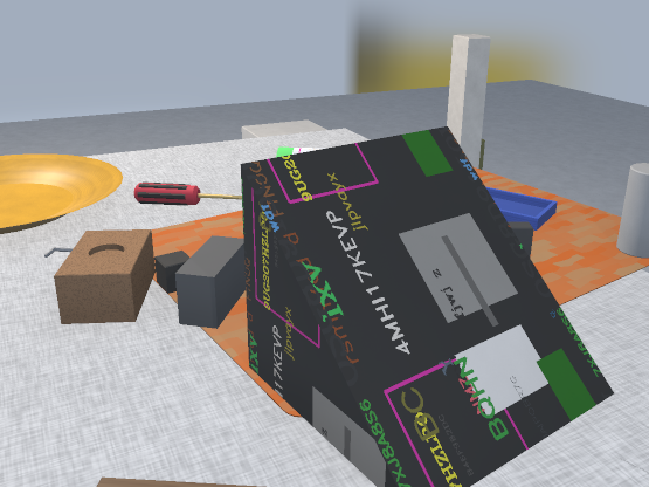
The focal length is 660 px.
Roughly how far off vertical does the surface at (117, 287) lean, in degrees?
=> Roughly 0°
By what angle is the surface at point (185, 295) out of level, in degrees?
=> Roughly 90°
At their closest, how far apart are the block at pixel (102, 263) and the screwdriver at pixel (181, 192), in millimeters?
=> Roughly 139 millimetres
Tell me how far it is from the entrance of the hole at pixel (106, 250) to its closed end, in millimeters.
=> Roughly 4 millimetres
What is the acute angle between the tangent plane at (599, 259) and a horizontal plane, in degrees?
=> Roughly 0°
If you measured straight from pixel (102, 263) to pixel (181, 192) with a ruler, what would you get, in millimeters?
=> Roughly 204 millimetres
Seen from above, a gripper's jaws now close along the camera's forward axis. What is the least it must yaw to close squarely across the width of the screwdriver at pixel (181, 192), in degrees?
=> Roughly 7°
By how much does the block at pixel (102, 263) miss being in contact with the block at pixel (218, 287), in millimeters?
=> Roughly 29 millimetres
